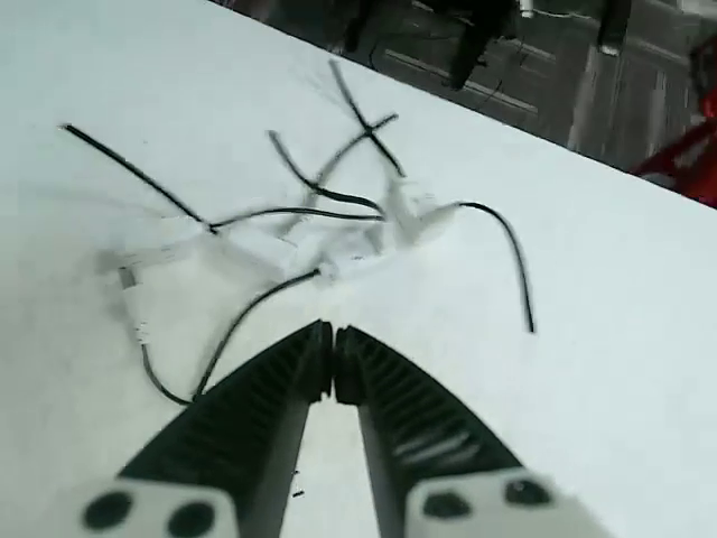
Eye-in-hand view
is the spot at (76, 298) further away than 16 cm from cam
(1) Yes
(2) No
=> 1
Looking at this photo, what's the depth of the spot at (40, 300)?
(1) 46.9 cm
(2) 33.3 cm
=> 2
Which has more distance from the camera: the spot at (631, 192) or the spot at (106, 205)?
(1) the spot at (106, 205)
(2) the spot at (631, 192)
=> 2
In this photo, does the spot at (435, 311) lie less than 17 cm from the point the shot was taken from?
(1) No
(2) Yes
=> 1
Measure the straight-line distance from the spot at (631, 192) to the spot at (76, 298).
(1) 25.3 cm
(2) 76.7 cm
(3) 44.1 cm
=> 3
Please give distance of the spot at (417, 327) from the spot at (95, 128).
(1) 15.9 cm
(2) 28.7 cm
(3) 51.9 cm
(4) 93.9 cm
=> 2
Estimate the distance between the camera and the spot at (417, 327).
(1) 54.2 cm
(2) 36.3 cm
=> 2
